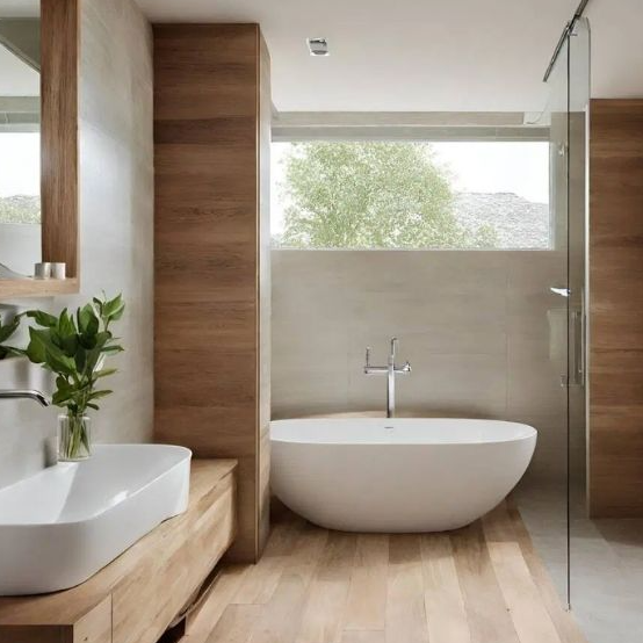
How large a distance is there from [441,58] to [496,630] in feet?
9.19

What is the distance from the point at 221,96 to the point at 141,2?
54cm

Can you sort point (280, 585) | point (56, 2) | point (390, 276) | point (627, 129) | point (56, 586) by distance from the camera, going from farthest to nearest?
point (390, 276), point (627, 129), point (280, 585), point (56, 2), point (56, 586)

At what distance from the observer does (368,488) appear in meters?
4.28

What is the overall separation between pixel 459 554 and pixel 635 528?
0.99m

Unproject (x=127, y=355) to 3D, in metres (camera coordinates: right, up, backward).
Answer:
(-0.82, -0.14, -3.53)

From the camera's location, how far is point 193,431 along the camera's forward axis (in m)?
3.96

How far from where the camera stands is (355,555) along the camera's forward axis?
4.12m

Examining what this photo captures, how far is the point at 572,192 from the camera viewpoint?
11.3 feet

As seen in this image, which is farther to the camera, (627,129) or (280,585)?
(627,129)

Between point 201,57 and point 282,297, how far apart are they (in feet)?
6.38

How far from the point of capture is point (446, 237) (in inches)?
223

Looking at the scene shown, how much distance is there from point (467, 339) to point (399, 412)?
67cm

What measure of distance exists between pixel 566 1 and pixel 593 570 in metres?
2.51

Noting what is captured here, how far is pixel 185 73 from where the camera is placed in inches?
155

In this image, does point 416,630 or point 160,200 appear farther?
point 160,200

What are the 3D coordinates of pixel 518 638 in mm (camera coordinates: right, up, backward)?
(718, -1158, -3015)

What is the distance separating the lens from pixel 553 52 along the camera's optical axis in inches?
166

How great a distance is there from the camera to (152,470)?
9.57ft

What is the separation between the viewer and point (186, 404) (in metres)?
3.96

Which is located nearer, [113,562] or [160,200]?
[113,562]

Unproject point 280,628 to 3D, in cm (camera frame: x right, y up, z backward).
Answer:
(-16, -117, -316)

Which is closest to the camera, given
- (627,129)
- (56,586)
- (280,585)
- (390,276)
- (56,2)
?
(56,586)
